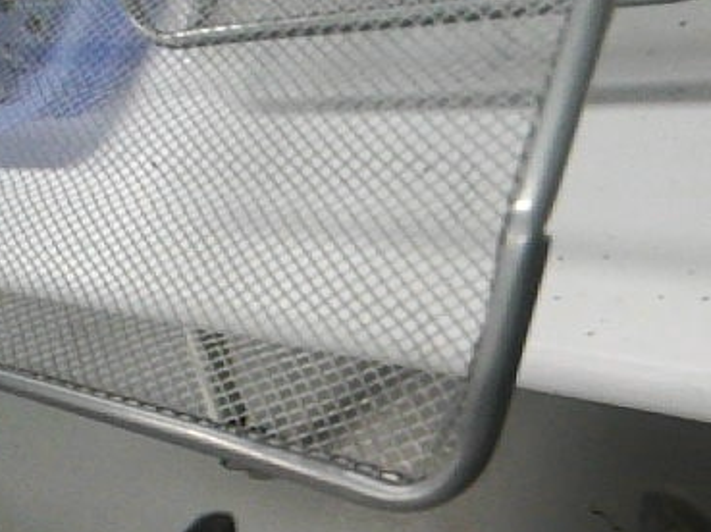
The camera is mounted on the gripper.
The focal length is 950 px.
Q: Compared to the spot at [218, 72], how much farther from the lens is the spot at [114, 498]?
A: 38.7 inches
Q: From where the camera sits, does the spot at [507, 500] lie nearer than the spot at [710, 162]?
A: no
Q: What's the depth of the spot at [451, 10] in this frame?
A: 10.7 inches
Q: How far off is the spot at [607, 239] from whoever took this picture?
A: 10.4 inches
Q: Depth reading at the spot at [584, 299]?
A: 10.2 inches
Q: Say how far the spot at [218, 72] is from the spot at [507, 500].
A: 28.9 inches
